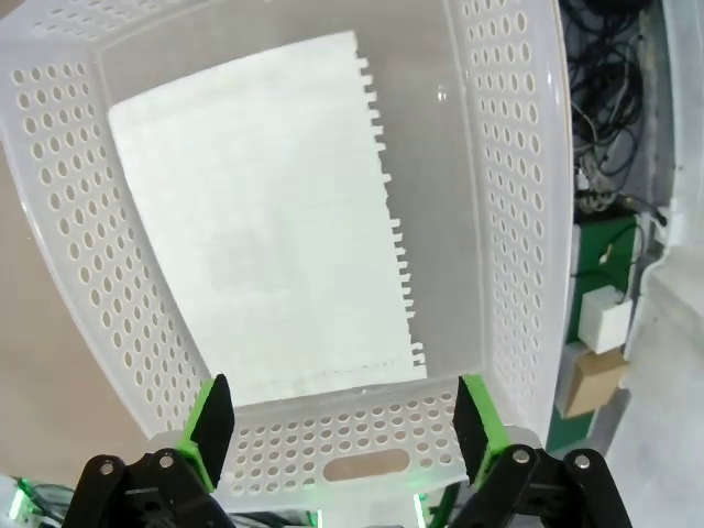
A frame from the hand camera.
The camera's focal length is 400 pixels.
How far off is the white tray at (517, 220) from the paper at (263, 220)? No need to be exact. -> Estimated: 128 mm.
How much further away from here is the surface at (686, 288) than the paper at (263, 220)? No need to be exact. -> 819 mm behind.
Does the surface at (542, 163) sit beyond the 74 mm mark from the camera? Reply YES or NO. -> YES
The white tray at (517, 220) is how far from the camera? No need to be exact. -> I'd estimate 175 mm.
